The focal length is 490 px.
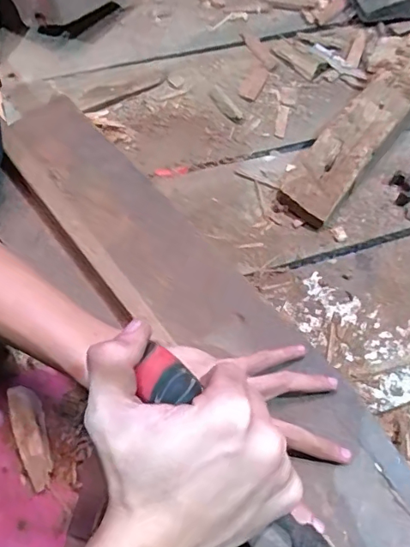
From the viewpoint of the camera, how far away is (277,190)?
57.7 cm

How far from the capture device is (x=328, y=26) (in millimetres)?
731

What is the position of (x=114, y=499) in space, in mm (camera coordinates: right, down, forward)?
(-42, 106, 230)

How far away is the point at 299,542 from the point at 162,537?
10.5 cm

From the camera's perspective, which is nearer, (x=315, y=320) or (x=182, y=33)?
(x=315, y=320)

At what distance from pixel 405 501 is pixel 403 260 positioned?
27.9 centimetres

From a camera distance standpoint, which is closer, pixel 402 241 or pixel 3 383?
pixel 3 383

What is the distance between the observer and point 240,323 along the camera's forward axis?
424 mm

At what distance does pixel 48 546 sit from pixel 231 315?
0.841 ft

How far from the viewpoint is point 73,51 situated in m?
0.717

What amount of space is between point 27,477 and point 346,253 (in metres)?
0.397

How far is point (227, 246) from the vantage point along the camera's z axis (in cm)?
54.9

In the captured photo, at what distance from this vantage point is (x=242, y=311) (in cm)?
42.7

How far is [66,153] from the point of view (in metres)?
0.515

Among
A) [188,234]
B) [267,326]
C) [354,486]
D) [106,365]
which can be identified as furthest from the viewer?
[188,234]

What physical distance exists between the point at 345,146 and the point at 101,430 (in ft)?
1.462

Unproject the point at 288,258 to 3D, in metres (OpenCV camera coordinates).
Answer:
(0.095, -0.016, 0.548)

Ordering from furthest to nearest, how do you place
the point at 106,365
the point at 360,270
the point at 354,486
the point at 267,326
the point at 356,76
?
1. the point at 356,76
2. the point at 360,270
3. the point at 267,326
4. the point at 354,486
5. the point at 106,365

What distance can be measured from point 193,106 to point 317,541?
53.8 centimetres

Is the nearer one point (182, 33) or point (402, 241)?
point (402, 241)

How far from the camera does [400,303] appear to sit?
521mm

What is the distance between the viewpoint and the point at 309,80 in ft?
2.227

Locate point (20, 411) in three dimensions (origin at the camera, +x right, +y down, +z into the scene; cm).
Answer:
(-16.7, 12.7, 46.1)
